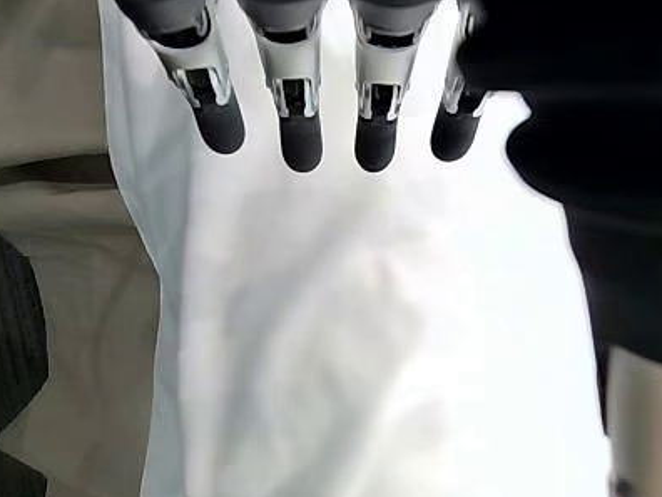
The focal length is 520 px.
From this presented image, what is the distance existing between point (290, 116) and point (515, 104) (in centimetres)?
12.1

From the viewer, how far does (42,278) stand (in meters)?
0.44

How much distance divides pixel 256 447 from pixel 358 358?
0.197 feet

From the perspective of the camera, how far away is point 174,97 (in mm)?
208

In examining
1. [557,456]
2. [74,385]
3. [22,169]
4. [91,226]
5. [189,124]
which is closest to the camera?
[189,124]

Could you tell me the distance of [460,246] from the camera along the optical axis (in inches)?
8.96

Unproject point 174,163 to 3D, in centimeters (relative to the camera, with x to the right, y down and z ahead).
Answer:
(-6.3, -3.4, 21.3)

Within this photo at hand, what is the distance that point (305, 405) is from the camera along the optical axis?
225mm

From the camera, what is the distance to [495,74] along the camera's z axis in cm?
6.1

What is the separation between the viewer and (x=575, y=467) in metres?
0.26

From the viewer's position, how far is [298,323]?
0.22 metres

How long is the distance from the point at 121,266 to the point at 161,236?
12.4 centimetres

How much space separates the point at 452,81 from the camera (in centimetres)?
13.7

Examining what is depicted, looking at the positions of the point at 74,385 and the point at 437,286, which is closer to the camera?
the point at 437,286

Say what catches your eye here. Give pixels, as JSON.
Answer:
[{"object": "hanging duvet hem", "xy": [341, 394]}]

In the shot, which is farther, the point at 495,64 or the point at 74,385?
the point at 74,385

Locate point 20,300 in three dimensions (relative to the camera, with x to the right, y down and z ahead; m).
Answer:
(-0.368, 0.062, 0.627)

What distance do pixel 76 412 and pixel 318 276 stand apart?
0.30 metres
